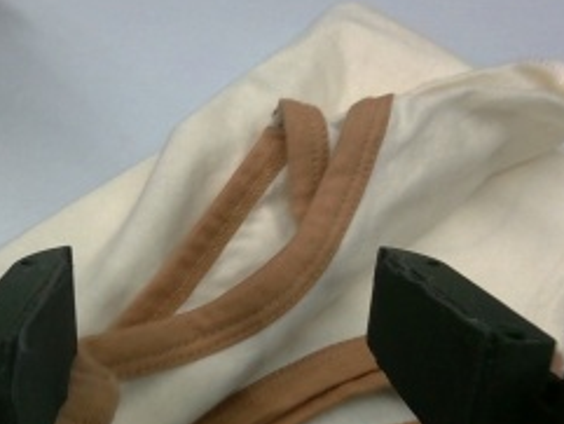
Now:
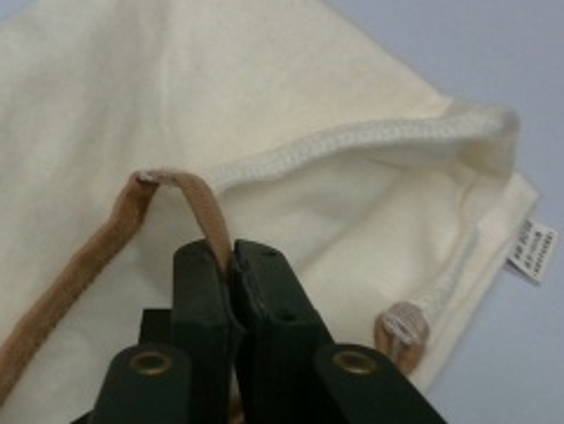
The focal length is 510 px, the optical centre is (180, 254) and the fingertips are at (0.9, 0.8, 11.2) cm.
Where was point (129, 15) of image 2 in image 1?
[321, 74]
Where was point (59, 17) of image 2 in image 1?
[276, 76]
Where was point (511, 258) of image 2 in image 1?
out of view
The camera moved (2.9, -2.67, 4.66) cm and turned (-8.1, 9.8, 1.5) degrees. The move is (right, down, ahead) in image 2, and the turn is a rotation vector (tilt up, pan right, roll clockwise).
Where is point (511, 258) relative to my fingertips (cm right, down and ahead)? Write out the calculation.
In image 1: out of view, so can't triangulate
Depth by eye: about 14.0 cm
Right of the camera = (x - centre x) * depth / focal length = (511 - 180) * 14.0 / 510 = 9.1 cm
Down from the camera = (y - centre y) * depth / focal length = (258 - 254) * 14.0 / 510 = 0.1 cm
From the fingertips = (right, down, depth) - fingertips = (9.1, 0.1, 14.0) - (0.9, 0.8, 11.2) = (8.2, -0.7, 2.8) cm
Between the fingers? no
